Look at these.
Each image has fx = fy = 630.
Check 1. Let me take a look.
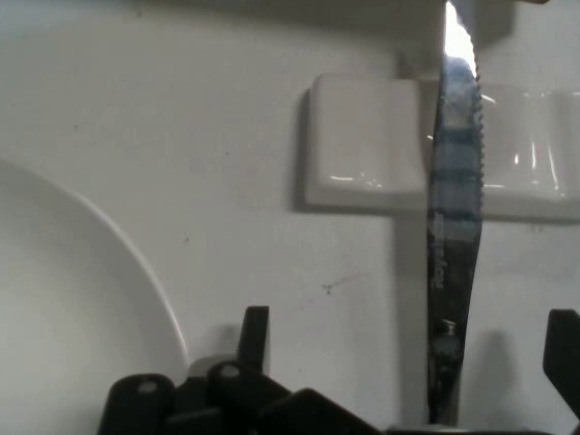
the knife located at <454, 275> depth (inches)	8.0
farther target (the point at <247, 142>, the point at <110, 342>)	point at <247, 142>
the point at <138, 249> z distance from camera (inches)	8.1
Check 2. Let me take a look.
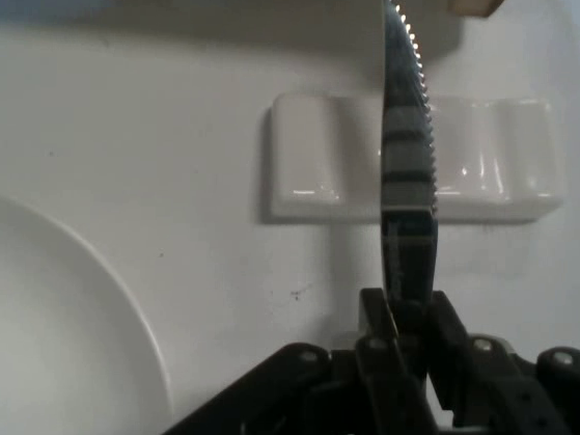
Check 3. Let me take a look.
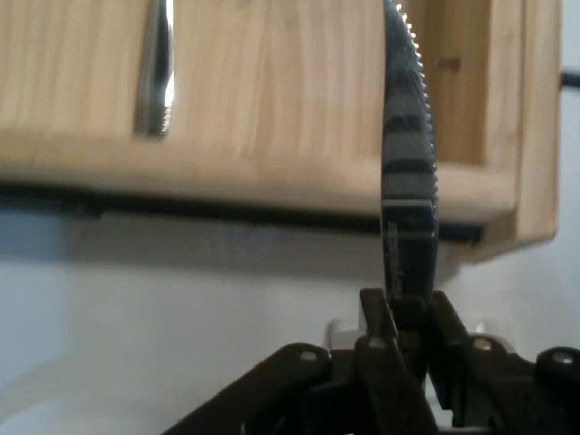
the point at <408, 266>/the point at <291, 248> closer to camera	point at <408, 266>
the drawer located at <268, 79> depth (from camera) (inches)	14.9
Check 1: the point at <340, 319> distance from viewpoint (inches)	8.1
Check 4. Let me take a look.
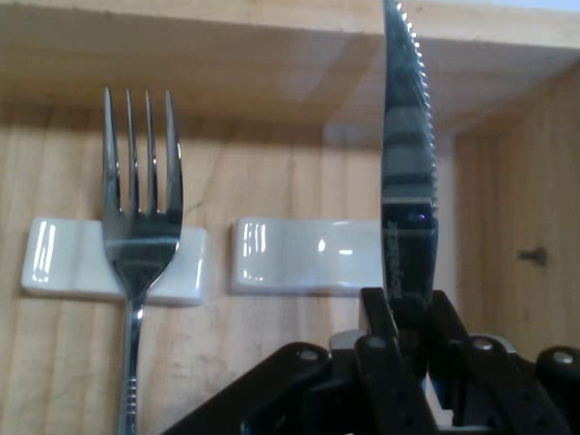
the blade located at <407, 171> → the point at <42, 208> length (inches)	7.2
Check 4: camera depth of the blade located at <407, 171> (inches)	6.6
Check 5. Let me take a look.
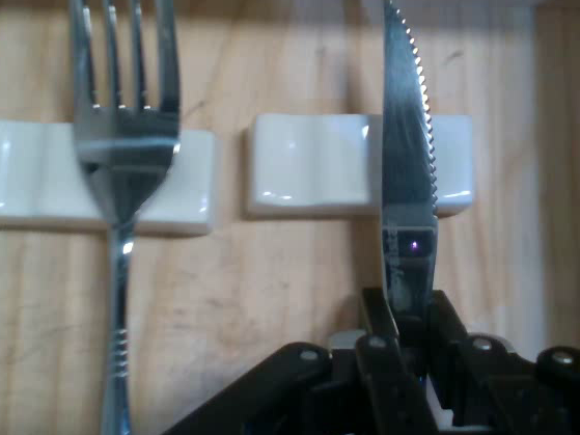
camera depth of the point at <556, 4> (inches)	9.2
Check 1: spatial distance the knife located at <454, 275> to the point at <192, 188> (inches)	3.6
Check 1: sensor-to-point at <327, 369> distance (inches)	8.0
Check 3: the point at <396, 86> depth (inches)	6.6
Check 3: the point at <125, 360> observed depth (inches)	13.6
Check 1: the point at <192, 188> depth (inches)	8.4
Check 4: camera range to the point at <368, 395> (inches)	4.5
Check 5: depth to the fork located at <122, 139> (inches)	7.5
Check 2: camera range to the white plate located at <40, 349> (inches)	8.1
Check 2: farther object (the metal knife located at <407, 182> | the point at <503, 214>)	point at <503, 214>
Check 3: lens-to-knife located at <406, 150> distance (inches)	6.6
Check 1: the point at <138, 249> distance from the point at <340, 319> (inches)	2.8
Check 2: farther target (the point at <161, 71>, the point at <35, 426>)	point at <161, 71>
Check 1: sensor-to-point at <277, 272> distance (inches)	8.2
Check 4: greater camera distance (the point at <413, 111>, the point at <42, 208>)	point at <42, 208>
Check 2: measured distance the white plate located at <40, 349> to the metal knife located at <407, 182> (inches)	5.1
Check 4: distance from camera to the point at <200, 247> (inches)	10.6
